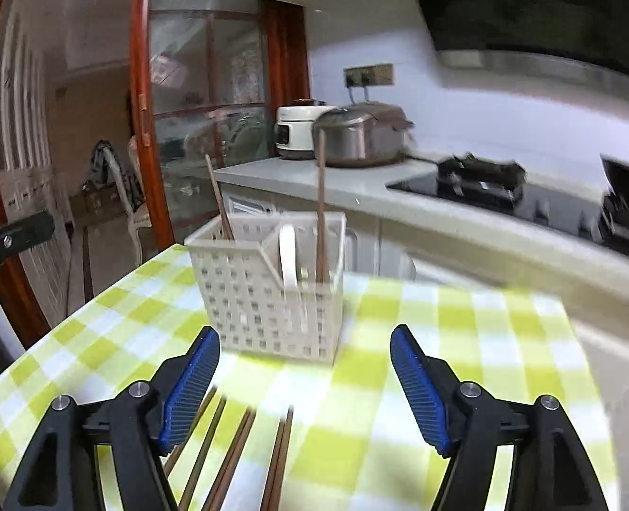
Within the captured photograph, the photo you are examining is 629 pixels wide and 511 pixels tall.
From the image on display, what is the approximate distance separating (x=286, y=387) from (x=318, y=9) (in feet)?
5.17

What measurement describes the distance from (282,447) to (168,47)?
4.573ft

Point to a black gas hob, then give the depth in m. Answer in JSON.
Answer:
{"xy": [540, 201], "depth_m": 0.429}

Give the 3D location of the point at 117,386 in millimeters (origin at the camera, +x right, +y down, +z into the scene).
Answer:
(-235, 158, 268)

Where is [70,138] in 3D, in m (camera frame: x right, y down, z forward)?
(-4.142, -2.020, 3.411)

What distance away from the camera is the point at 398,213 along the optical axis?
0.55 m

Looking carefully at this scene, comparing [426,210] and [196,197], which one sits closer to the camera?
[426,210]

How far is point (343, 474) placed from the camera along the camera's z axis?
193 millimetres

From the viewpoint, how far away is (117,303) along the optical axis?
43.1 centimetres

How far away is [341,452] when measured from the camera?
0.699ft

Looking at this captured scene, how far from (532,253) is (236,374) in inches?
18.11

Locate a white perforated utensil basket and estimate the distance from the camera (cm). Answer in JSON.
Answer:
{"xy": [270, 296], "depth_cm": 28.0}

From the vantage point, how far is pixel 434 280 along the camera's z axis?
0.56 metres

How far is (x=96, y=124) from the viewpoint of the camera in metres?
3.73

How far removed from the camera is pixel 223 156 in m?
1.30

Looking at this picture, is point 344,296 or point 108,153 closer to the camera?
point 344,296

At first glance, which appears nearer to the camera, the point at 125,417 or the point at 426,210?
the point at 125,417

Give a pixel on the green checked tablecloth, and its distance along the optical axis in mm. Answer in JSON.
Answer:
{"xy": [376, 387], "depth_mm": 278}

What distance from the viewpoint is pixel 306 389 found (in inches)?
11.11

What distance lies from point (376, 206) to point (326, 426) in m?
0.44

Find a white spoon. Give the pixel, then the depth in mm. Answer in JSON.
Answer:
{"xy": [288, 253], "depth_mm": 310}
